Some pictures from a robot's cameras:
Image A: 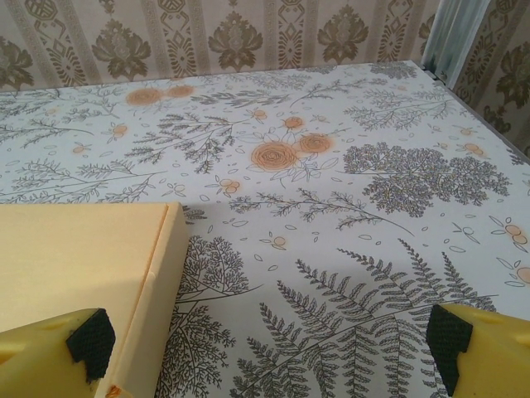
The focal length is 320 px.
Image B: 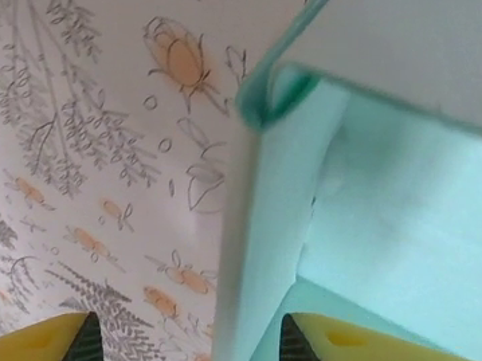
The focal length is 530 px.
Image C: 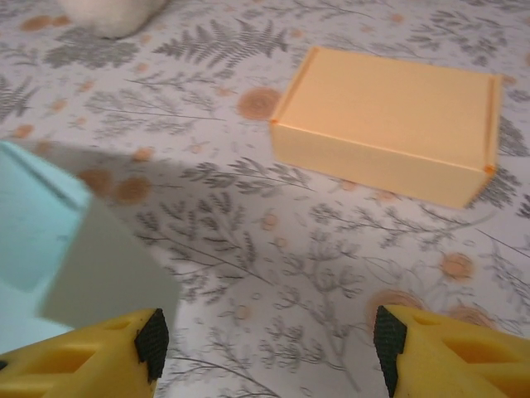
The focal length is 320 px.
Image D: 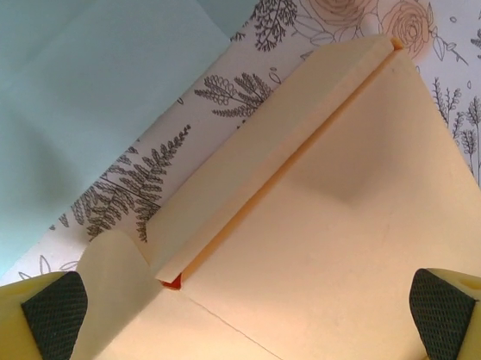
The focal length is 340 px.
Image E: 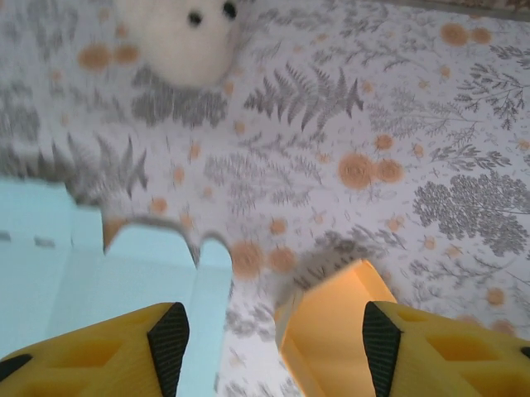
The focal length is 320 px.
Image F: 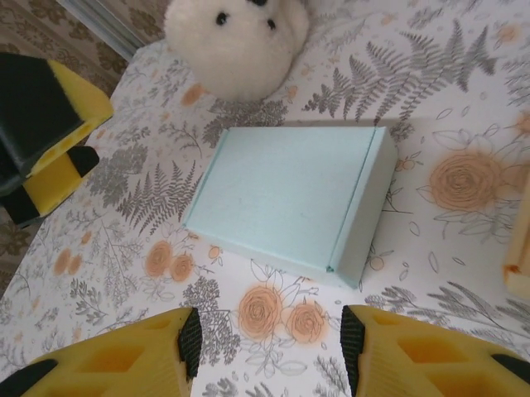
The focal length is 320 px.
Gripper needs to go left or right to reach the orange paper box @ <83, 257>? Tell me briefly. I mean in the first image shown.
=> I'm going with left.
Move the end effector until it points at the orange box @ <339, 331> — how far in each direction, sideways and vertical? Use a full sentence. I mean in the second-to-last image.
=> Move 7.5 centimetres to the right and 20.7 centimetres down to align with the orange box @ <339, 331>.
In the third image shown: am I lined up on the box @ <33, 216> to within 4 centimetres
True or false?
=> False
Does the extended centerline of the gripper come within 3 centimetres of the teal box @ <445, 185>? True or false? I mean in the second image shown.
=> False
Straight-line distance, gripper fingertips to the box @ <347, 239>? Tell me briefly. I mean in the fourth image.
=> Around 4.2 centimetres to the box @ <347, 239>.
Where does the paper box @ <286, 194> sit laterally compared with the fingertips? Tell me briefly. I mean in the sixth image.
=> Around 1.3 centimetres to the right.
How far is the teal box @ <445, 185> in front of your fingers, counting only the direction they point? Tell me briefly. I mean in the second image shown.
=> 2.5 centimetres from the fingertips.
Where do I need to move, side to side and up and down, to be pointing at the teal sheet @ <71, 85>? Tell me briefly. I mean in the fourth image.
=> Shift it 5.7 centimetres to the left and 4.6 centimetres up.
